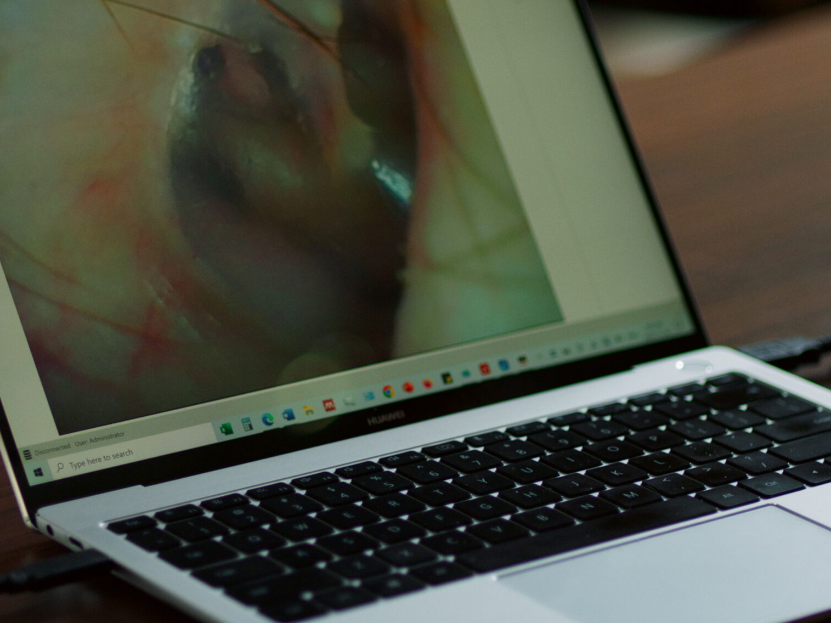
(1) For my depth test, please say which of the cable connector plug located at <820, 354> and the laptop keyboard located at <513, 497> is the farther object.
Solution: The cable connector plug.
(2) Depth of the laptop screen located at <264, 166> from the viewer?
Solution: About 726 mm.
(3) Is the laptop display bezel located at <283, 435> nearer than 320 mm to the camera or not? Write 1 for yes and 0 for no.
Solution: 0
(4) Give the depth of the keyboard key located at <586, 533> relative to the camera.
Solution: About 638 mm.
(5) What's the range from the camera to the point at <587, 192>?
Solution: About 775 mm.
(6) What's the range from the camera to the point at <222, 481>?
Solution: About 673 mm.
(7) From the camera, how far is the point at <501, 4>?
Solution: About 784 mm.
